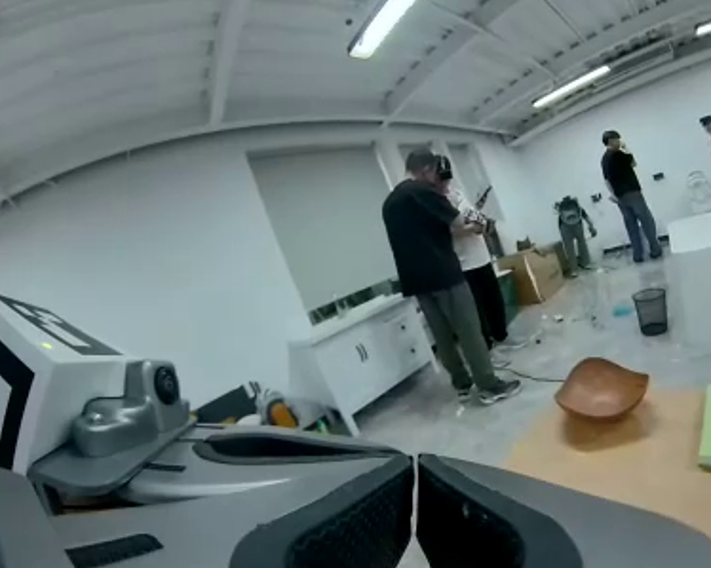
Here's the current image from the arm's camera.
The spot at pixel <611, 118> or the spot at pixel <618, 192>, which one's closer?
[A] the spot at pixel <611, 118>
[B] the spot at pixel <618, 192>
[B] the spot at pixel <618, 192>

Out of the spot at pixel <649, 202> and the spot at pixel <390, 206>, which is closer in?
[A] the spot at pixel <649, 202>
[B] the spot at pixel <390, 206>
[B] the spot at pixel <390, 206>

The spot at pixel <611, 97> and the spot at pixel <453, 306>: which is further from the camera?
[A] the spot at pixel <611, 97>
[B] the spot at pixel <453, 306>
[A] the spot at pixel <611, 97>

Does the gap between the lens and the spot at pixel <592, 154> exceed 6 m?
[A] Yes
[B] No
[B] No

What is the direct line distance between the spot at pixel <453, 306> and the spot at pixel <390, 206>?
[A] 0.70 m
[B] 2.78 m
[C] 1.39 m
[A] 0.70 m

